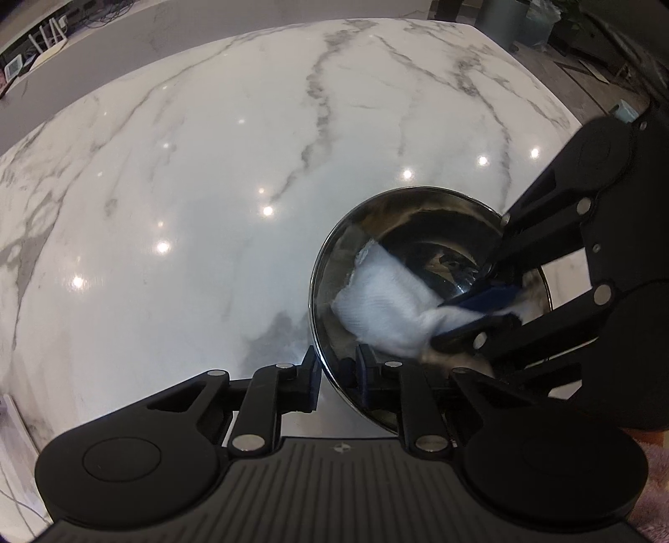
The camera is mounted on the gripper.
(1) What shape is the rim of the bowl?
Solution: The rim of the bowl is round.
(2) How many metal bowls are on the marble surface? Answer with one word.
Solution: One
(3) 300 centimeters — is the spot at (535, 46) closer than that to the camera?
Solution: Yes
(4) Please estimate how far the spot at (222, 197) lies from the spot at (332, 34). Use centimeters.
Solution: 31.3
(5) depth from camera for the bowl at pixel (334, 267)
Use centimeters.
Solution: 16.5
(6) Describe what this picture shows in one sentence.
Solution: Black robotic grippers are working at a shiny metal bowl with a white cloth in it, on a white marble surface with grey veins.
(7) I'd like the distance from the camera to the spot at (414, 391). Use centimeters.
Solution: 8.3
